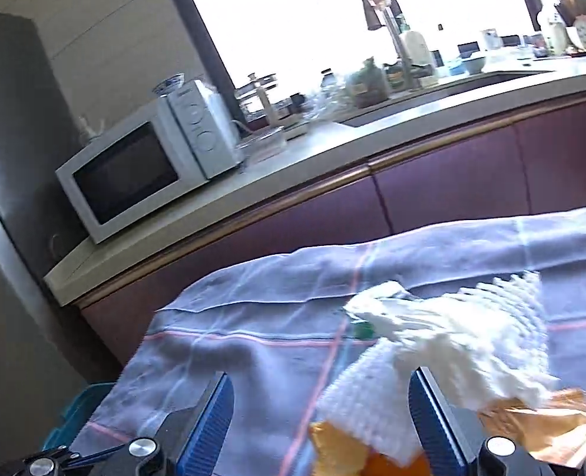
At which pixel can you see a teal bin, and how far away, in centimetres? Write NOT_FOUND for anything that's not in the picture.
(77,411), 51 centimetres
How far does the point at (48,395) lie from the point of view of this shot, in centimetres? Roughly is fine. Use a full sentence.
The distance from the camera to the point at (48,395) comes out to 72 centimetres.
